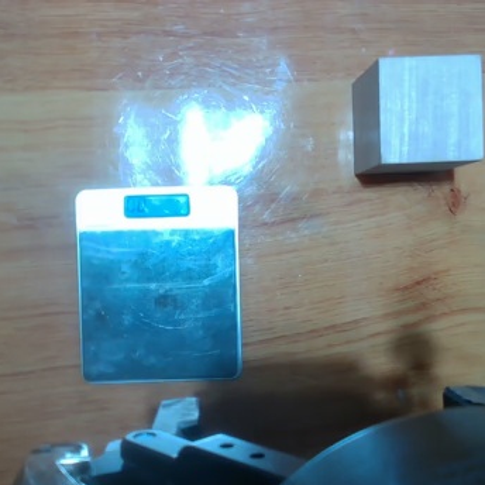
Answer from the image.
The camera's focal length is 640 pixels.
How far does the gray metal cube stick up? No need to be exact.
6 cm
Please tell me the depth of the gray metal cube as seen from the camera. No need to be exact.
36 cm
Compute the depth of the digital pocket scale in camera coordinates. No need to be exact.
41 cm
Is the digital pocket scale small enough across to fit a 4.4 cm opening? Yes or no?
No
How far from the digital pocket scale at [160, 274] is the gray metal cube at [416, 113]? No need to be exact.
18 cm
